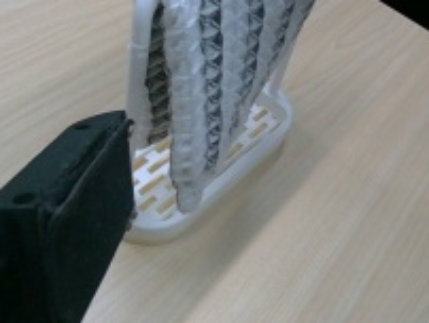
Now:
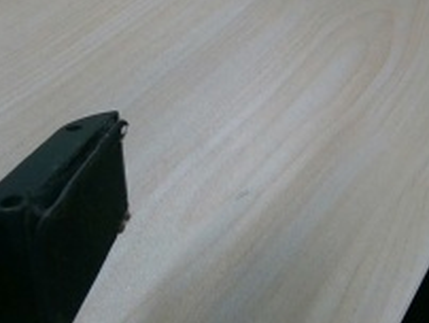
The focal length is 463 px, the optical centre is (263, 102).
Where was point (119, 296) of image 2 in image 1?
out of view
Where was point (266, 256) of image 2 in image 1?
out of view
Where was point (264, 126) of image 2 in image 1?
out of view
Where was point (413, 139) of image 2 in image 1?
out of view
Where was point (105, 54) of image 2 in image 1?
out of view
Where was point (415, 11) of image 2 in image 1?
out of view
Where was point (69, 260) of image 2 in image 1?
on the gripper
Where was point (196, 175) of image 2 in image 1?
out of view
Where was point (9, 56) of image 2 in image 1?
out of view
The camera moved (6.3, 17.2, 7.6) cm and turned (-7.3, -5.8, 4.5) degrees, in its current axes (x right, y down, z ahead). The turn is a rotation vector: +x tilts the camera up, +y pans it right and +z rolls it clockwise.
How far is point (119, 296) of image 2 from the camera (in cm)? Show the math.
In image 1: out of view, so can't triangulate
Estimated depth ≈ 12.5 cm
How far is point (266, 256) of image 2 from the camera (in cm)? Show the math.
In image 1: out of view, so can't triangulate
Estimated depth ≈ 13.6 cm
